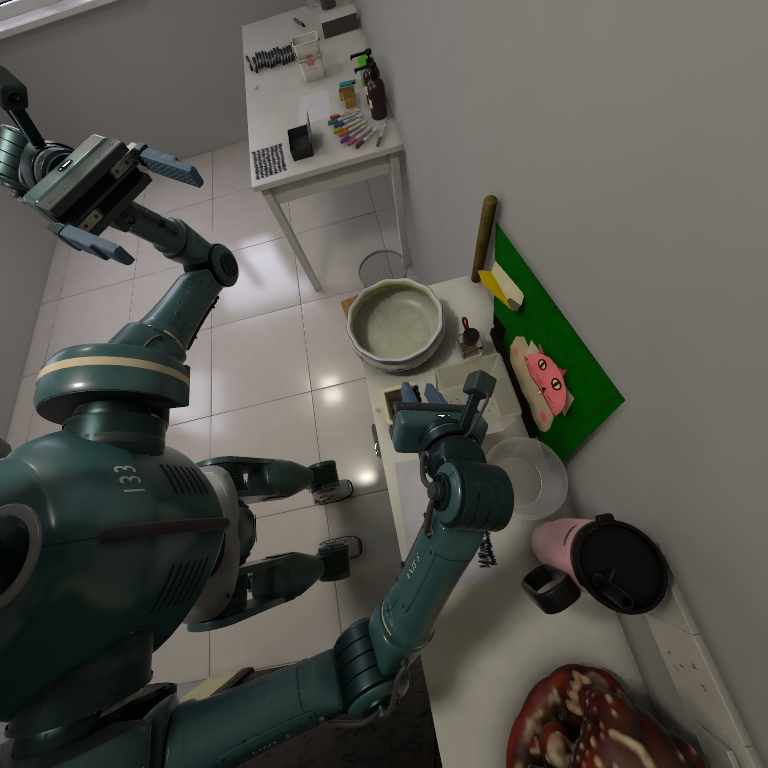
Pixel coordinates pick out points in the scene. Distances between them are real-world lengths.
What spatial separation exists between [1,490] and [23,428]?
97.55 inches

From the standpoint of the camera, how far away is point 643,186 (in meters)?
0.271

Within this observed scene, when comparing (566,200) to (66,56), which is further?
(66,56)

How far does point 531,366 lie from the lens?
0.514 metres

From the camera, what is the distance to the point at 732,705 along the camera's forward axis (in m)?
0.307

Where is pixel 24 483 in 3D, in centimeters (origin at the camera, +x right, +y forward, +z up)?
(-38.7, 34.7, -10.7)

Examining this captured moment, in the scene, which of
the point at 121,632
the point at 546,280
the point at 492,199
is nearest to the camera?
the point at 121,632

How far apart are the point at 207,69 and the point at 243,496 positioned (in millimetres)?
3066

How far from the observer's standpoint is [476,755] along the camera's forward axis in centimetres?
45.8

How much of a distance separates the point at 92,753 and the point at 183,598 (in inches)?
5.55

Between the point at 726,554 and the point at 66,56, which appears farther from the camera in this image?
the point at 66,56

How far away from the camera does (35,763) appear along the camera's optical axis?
0.933ft

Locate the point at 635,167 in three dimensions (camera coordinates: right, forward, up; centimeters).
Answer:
(21.4, 27.4, 18.4)

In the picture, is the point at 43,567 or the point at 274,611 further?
the point at 274,611

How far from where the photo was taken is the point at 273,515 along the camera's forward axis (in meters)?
1.599

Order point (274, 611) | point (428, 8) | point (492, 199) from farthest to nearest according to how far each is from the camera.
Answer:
point (274, 611) > point (428, 8) > point (492, 199)

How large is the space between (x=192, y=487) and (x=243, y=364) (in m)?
1.614

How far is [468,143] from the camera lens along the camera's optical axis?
0.632m

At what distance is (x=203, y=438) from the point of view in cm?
180.4

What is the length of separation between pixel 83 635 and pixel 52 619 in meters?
0.034

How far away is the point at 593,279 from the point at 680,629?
1.281 ft

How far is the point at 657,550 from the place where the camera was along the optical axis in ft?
1.121

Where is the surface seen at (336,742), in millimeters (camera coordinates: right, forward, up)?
(-118, 799, -888)
